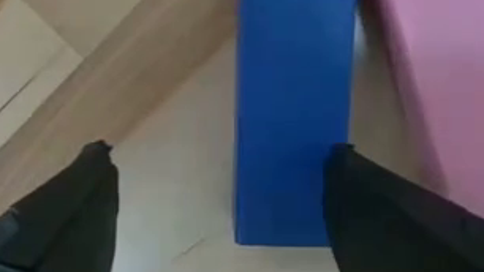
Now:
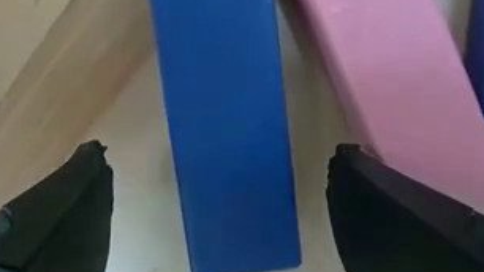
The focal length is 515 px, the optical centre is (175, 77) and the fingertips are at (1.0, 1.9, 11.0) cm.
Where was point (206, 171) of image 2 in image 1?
[262, 151]
